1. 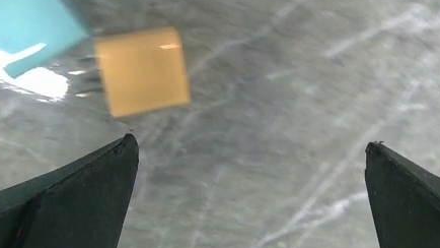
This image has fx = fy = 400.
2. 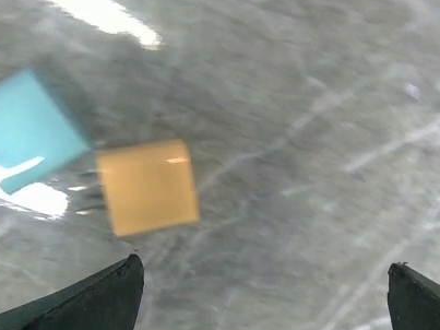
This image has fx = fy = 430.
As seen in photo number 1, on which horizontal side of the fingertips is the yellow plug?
left

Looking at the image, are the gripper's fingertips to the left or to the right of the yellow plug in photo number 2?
right

